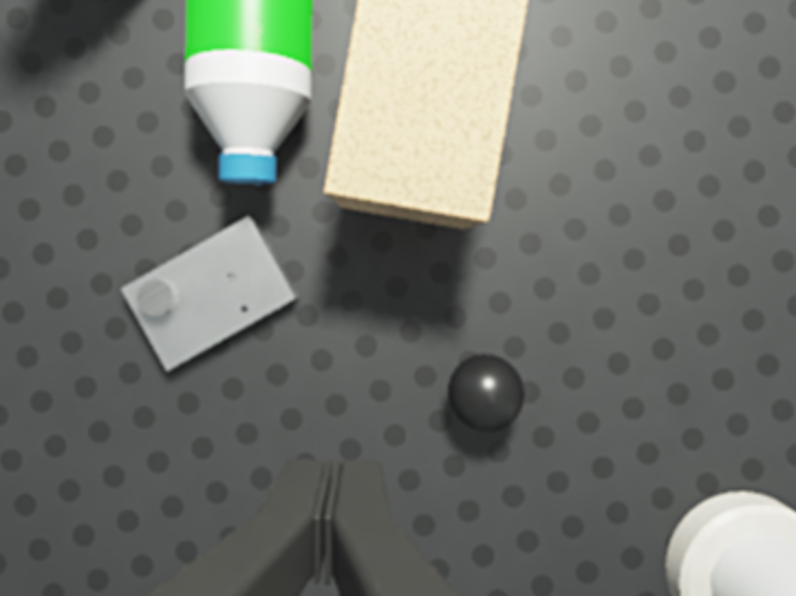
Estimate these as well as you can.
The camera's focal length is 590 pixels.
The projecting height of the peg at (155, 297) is 0.010 m.
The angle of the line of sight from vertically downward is 5 degrees.
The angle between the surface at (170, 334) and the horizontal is 0 degrees.
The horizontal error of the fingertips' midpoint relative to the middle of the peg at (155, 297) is 0.123 m.
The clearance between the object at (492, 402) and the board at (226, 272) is 0.099 m.
